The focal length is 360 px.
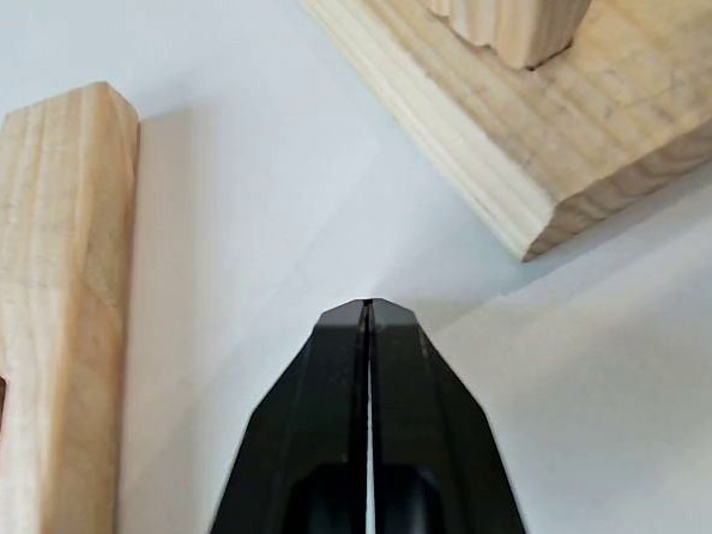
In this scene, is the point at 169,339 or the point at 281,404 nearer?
the point at 281,404

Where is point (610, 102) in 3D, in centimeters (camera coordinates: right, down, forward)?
(5.6, -3.6, 8.0)

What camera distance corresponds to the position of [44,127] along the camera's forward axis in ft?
0.39

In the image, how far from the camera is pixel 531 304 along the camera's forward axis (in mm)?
89

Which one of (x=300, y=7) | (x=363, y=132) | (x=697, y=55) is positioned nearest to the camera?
(x=697, y=55)

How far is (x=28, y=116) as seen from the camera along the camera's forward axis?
123 millimetres

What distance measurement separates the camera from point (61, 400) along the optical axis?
0.261 feet

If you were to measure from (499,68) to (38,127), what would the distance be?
0.453 feet

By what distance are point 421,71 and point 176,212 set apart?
0.287 ft

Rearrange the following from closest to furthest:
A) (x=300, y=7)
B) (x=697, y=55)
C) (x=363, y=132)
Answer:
(x=697, y=55) → (x=363, y=132) → (x=300, y=7)

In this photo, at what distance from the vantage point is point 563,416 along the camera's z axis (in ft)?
0.25

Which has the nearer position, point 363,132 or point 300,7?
point 363,132

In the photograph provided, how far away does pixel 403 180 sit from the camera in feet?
0.38

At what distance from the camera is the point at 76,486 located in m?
0.08

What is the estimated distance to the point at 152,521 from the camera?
0.08 metres

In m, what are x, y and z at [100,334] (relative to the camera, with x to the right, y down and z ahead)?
(-0.067, 0.018, 0.096)

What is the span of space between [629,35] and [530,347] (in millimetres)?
78

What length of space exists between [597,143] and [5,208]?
154mm

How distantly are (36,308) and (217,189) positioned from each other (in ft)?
0.20

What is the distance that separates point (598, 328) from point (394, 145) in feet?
0.26

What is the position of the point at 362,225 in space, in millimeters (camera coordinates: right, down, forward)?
(2, -12, 109)

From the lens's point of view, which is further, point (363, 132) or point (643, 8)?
point (363, 132)

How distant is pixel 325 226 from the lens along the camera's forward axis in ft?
0.37
